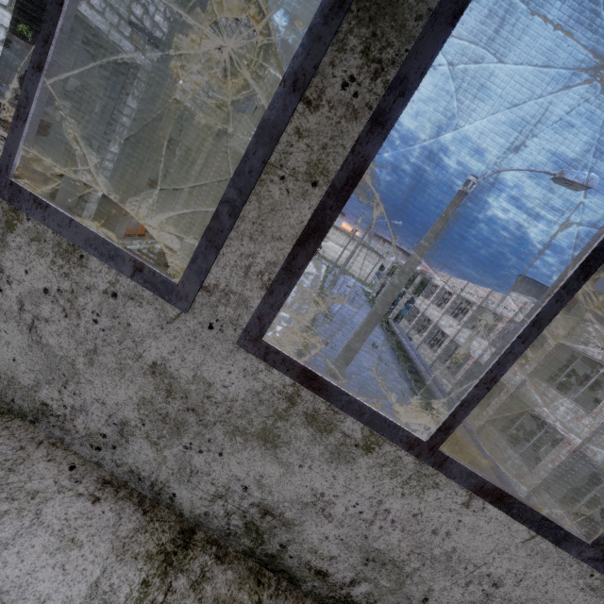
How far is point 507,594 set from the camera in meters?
1.16

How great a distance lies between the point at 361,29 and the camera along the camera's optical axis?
839 millimetres

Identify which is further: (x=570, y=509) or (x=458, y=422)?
(x=570, y=509)

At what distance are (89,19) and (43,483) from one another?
865 centimetres

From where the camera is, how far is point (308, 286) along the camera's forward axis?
32750mm

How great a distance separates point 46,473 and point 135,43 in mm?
9545

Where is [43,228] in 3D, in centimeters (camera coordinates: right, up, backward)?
(-92, 26, -107)

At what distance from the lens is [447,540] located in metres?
1.14

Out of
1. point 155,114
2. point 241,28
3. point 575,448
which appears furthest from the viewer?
point 575,448

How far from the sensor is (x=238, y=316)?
1056 millimetres

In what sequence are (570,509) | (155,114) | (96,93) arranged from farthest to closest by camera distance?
1. (96,93)
2. (570,509)
3. (155,114)

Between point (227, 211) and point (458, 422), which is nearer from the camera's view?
point (227, 211)

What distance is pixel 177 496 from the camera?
125 cm

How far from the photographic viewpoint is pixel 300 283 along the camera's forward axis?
104ft

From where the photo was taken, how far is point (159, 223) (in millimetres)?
13664

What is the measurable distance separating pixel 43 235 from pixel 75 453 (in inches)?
34.9

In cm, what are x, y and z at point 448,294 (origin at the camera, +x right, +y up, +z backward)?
(1825, 88, -3756)

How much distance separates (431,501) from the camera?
1.12 m

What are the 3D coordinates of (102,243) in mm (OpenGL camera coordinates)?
(-700, 203, -1059)

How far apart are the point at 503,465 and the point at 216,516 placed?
18238 millimetres

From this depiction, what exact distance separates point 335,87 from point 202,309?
2.66 feet

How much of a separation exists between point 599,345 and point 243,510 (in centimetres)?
1866

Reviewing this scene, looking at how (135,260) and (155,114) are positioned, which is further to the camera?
(155,114)
